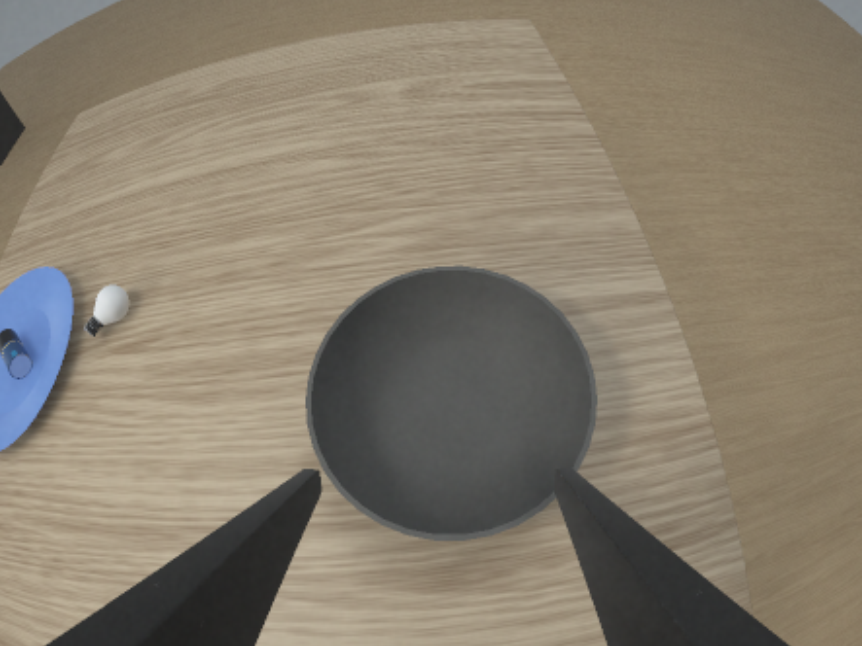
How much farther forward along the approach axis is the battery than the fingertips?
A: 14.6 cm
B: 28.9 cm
A
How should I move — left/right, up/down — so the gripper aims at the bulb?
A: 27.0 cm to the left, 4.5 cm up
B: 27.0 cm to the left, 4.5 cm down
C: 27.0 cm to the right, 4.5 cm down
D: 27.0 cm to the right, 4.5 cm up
A
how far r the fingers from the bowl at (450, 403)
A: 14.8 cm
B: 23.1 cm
A
